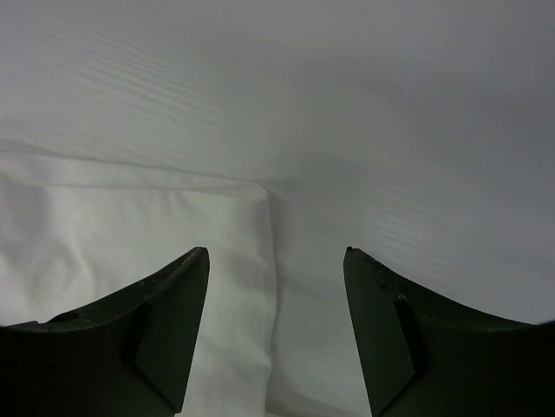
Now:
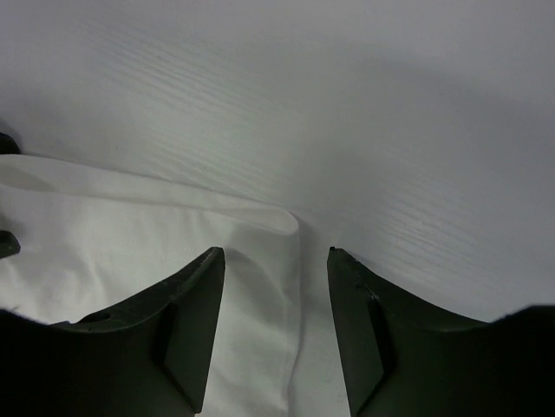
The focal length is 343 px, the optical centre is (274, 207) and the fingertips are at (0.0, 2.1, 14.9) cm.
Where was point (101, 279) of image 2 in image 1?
[89, 264]
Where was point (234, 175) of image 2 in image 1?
[207, 156]
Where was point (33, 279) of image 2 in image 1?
[20, 268]
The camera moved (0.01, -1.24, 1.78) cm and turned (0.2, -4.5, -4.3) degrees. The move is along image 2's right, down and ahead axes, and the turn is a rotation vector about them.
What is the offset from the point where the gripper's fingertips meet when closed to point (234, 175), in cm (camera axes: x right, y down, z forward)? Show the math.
Same point in image 1: (207, 156)
Lens distortion: small
With the camera's turn undone = (207, 156) rotated by (-0.2, 4.5, 4.3) degrees = (239, 154)
Disparity in y = 154 - 175 = -21 px
Pixels from centre = 154 - 207 = -53 px
Depth = (focal length × move down - pixels from centre × move ahead) / disparity = (343 × (-1.24) - (-53) × 1.78) / (-21) = (-425.32 - (-94.34)) / (-21) = -330.98 / (-21) = 15.8 cm
Right of the camera = (x - centre x) × depth / focal length = (234 - 274) × 15.8 / 343 = -1.8 cm
Down from the camera = (y - centre y) × depth / focal length = (175 - 207) × 15.8 / 343 = -1.5 cm
From the fingertips = (right, down, depth) - fingertips = (-1.8, -1.5, 15.8) - (0.0, 2.1, 14.9) = (-1.8, -3.6, 0.9) cm
Would closing now pinch that exact spot? no
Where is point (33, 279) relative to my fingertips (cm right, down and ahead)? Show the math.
Same point in image 1: (20, 268)
Lens distortion: small
With the camera's turn undone = (20, 268) rotated by (-0.2, 4.5, 4.3) degrees = (56, 249)
Disparity in y = 249 - 279 = -30 px
Pixels from centre = 249 - 207 = 42 px
Depth = (focal length × move down - pixels from centre × move ahead) / disparity = (343 × (-1.24) - 42 × 1.78) / (-30) = (-425.32 - 74.76) / (-30) = -500.08 / (-30) = 16.7 cm
Right of the camera ≈ -11.9 cm
Down from the camera ≈ 3.6 cm
From the fingertips = (right, down, depth) - fingertips = (-11.9, 3.6, 16.7) - (0.0, 2.1, 14.9) = (-11.9, 1.5, 1.8) cm
Would closing now pinch that exact spot? no
